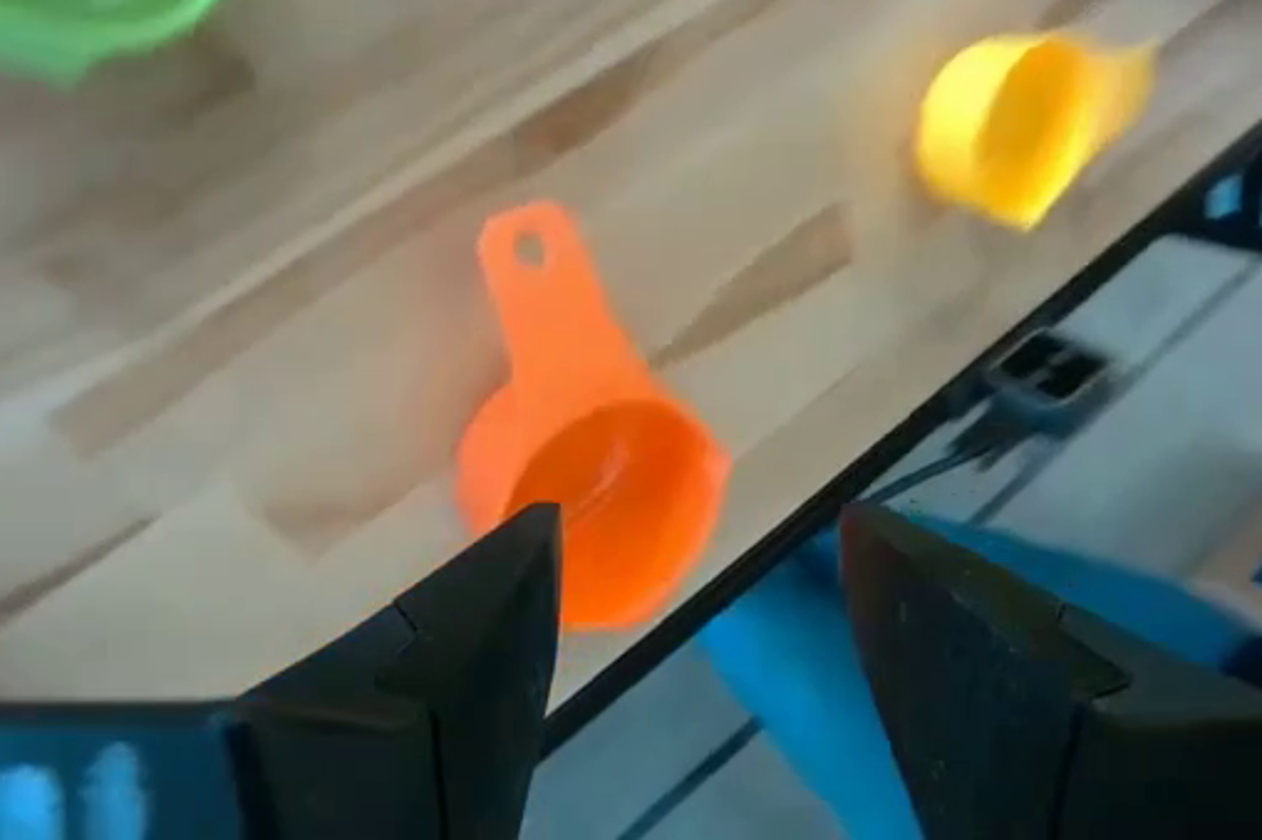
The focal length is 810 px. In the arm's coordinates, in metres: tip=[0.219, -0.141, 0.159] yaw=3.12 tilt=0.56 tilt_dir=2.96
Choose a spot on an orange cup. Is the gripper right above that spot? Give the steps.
Orange cup: at (581, 454)
Where the gripper would land: (371, 261)
Error right in the picture ≈ 0.063 m
Error up in the picture ≈ -0.080 m
Picture right, in the arm's axes = (cos(yaw), sin(yaw)) = (cos(3.12), sin(3.12)) = (-1.000, 0.022)
Picture up, in the arm's axes = (-sin(yaw), cos(yaw)) = (-0.022, -1.000)
Move = error right × picture right + error up × picture up = 0.063 × (-1.000, 0.022) + (-0.080) × (-0.022, -1.000) = (-0.061, 0.081) m
New position = tip + move = (0.219, -0.141) + (-0.061, 0.081) = (0.158, -0.060) m
Length of the move = √((-0.061)² + 0.081²) = 0.101 m
Lined up (within 0.02 m)? 0.101 ≥ 0.02, so no
